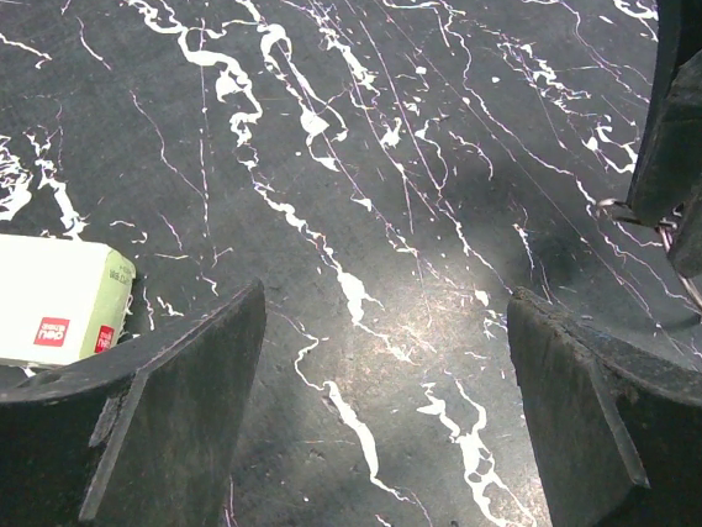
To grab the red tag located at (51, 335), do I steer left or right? Left.
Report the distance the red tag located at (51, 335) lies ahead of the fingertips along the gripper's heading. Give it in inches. 0.7 in.
